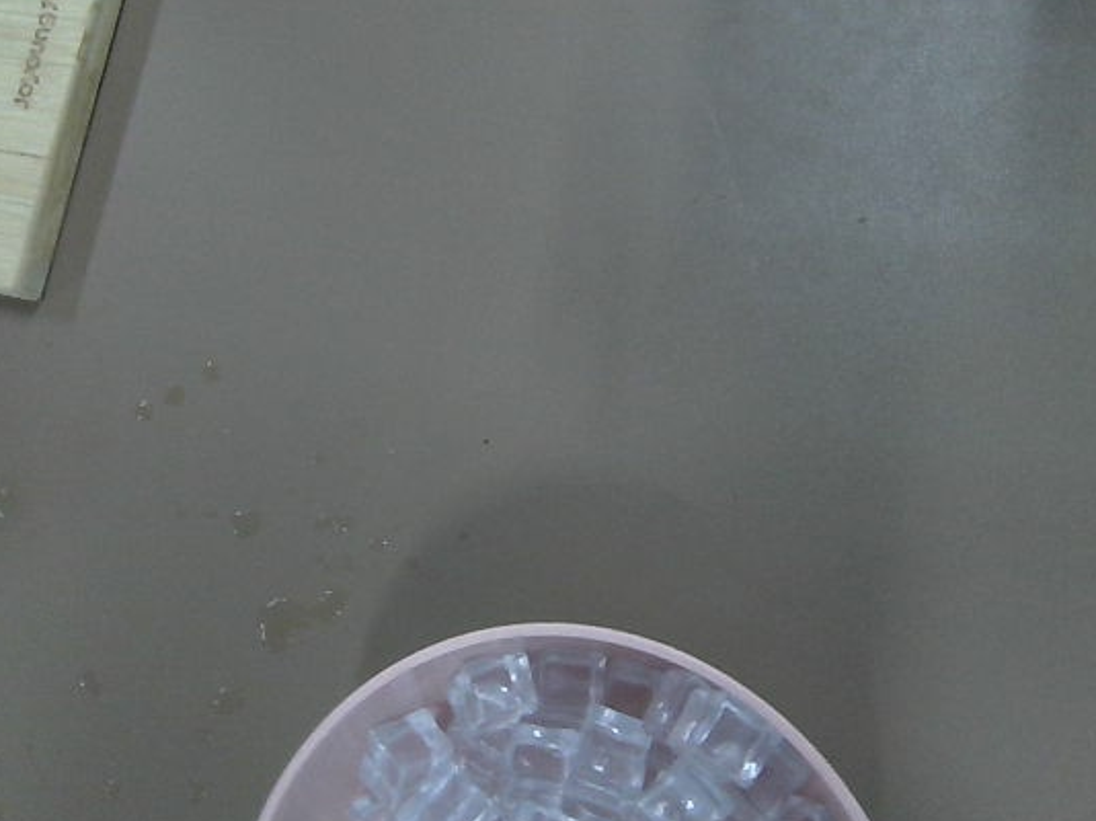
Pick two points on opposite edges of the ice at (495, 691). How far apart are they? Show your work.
Physical size ≈ 2.8 cm
Opposite edges: (449, 703), (533, 682)
Apparent size = sqrt((533 - 449)^2 + (703 - 682)^2) = 87 px
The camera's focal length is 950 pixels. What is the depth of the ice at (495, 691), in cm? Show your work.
Distance from the camera = focal length * physical size / apparent size = 950 * 2.8 / 87 = 30.6 cm
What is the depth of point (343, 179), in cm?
42.0
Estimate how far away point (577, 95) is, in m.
0.402
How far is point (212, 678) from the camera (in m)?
0.400
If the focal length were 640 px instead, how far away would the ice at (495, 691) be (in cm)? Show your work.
Distance from the camera = focal length * physical size / apparent size = 640 * 2.8 / 87 = 20.6 cm
